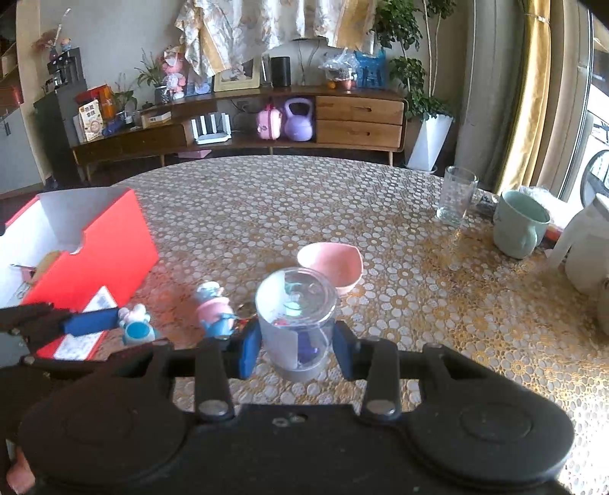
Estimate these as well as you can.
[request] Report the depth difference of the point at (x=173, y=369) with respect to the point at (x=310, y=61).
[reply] -143.3 centimetres
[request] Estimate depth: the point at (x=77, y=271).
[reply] 21.1 centimetres
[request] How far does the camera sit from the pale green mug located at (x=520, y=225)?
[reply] 28.3 centimetres
